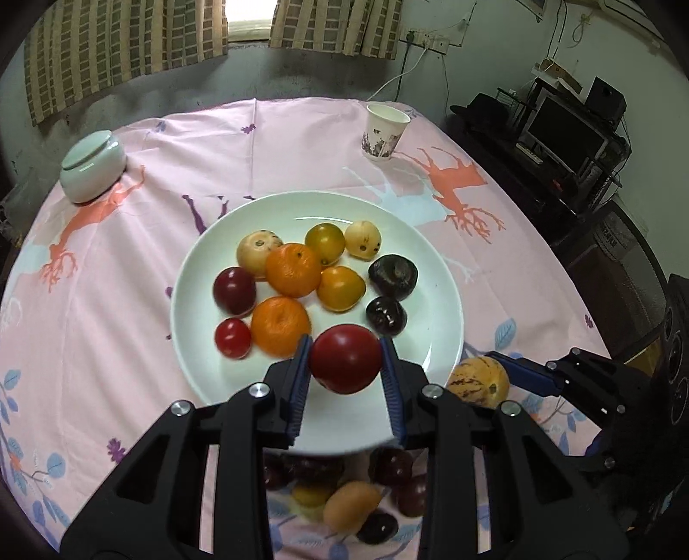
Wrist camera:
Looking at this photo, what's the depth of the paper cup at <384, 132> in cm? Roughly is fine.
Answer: 37
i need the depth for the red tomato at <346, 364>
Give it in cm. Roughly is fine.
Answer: 10
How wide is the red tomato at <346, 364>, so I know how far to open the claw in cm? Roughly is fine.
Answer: 3
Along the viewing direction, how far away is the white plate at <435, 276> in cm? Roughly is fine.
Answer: 26
